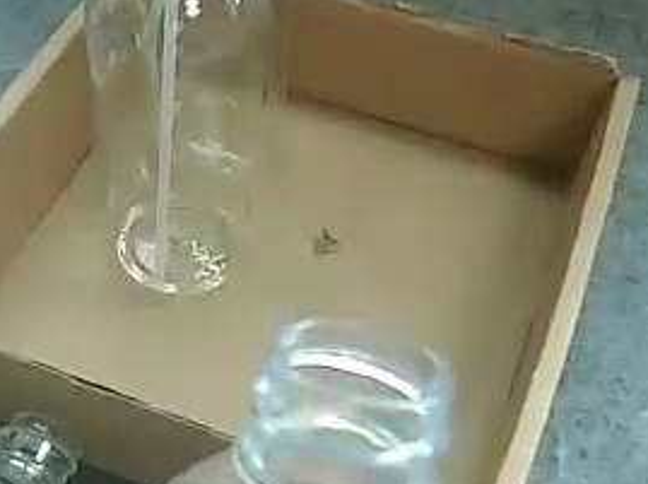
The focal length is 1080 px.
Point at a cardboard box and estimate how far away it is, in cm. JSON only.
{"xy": [451, 150], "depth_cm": 33.7}
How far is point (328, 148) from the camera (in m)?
0.334
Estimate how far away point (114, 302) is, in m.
0.293
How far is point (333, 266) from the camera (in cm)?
30.7
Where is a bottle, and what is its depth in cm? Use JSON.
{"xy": [179, 8], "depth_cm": 23.0}
